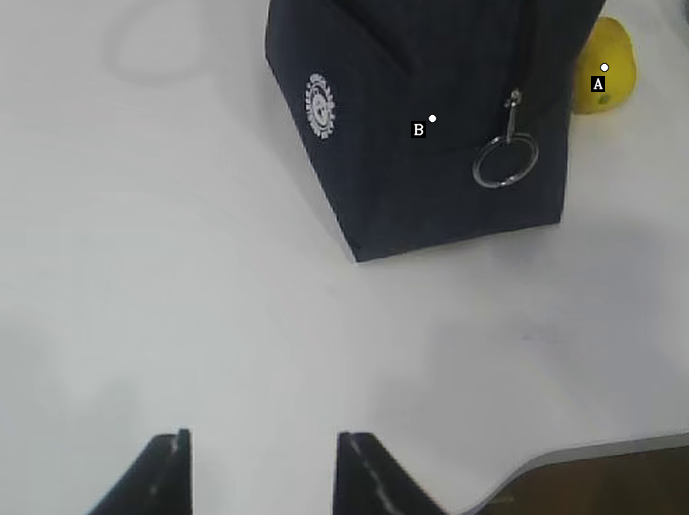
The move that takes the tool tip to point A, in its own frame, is 8 inches right, 2 inches up and 13 inches forward.
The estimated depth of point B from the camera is 12 inches.
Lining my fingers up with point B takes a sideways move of 3 inches right.
